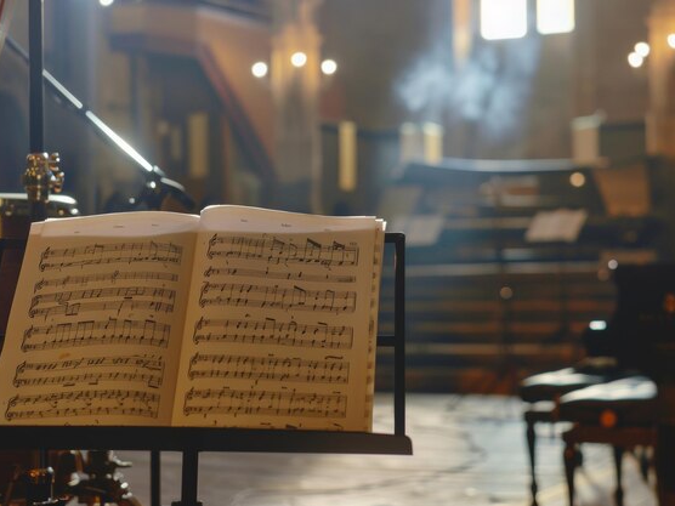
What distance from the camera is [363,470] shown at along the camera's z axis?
590cm

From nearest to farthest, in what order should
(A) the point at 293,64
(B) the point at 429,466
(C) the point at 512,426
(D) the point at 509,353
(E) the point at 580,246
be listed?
1. (B) the point at 429,466
2. (C) the point at 512,426
3. (D) the point at 509,353
4. (E) the point at 580,246
5. (A) the point at 293,64

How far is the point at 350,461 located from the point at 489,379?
14.2ft

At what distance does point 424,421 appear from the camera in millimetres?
8078

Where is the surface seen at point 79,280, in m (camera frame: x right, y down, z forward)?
(-0.48, 0.05, 2.05)

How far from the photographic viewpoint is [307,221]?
2068mm

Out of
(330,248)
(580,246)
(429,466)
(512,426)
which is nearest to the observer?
(330,248)

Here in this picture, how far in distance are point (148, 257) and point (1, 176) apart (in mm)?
9155

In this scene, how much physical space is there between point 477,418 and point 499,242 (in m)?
3.65

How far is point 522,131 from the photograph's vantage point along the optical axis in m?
18.5

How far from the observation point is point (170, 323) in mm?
2010

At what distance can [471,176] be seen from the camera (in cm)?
1430

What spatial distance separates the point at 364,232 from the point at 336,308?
0.52 feet

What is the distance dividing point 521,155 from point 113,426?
55.9ft

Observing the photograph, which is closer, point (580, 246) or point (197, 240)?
point (197, 240)

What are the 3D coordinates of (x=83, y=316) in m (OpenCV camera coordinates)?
(-0.47, 0.12, 2.02)

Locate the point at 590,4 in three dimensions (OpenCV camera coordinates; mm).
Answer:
(4102, -4034, 17750)

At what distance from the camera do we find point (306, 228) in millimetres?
2055

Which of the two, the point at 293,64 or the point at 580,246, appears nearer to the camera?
the point at 580,246

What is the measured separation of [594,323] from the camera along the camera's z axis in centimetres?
527

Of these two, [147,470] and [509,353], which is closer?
[147,470]

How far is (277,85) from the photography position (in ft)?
54.4

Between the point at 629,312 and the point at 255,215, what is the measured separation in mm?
2281
